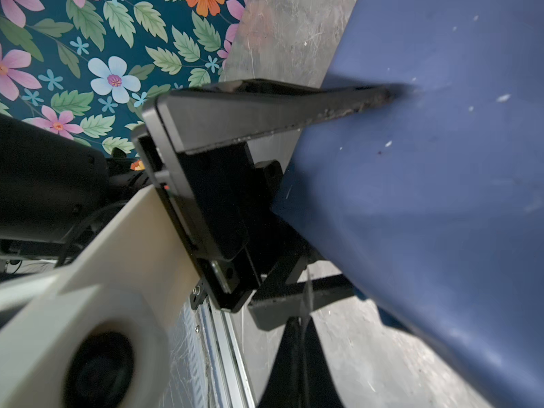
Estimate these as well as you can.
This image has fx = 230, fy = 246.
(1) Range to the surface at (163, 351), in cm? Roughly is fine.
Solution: Somewhere near 8 centimetres.
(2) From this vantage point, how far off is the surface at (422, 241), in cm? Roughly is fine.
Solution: Close to 6 centimetres.
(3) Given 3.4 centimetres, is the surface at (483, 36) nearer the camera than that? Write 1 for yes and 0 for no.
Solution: 0
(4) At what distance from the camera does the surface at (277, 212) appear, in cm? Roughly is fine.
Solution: The camera is 12 centimetres from the surface at (277, 212).
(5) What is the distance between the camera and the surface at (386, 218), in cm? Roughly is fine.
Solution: The depth is 7 centimetres.
